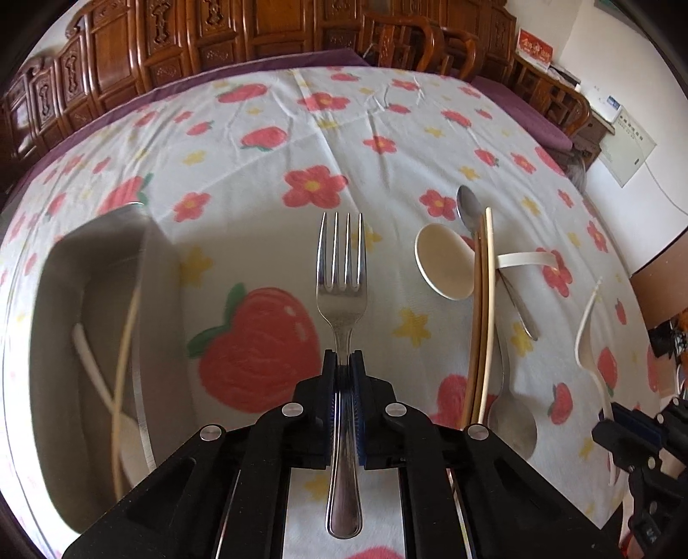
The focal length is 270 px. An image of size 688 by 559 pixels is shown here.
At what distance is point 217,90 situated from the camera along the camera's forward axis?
11.99 inches

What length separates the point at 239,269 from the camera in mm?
171

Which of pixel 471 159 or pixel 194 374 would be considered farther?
pixel 471 159

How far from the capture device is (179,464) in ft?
0.164

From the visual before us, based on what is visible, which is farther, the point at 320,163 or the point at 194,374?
the point at 320,163

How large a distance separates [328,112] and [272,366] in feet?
0.963

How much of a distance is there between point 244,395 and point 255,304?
58 millimetres

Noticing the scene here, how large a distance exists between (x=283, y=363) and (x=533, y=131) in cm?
98.6

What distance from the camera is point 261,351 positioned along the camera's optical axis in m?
0.149

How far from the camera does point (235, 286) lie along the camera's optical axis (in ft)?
0.543

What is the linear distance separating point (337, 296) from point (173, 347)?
10.3 cm

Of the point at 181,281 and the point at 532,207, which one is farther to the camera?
the point at 532,207

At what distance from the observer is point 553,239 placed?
0.217 meters

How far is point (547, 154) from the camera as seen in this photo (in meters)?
0.317

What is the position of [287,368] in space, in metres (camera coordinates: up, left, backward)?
(-0.044, 0.032, -0.147)

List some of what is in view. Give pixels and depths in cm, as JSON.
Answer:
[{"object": "large metal spoon", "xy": [511, 423], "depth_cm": 13.7}, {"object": "small metal spoon", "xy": [466, 201], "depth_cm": 19.9}, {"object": "metal tray", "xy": [150, 275], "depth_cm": 11.6}, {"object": "metal fork", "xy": [342, 304], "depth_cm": 14.7}, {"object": "cream spoon", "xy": [445, 262], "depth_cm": 16.6}]

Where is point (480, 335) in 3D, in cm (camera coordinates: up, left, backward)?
(-2.7, -8.9, -15.4)

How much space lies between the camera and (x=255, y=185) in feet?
0.673
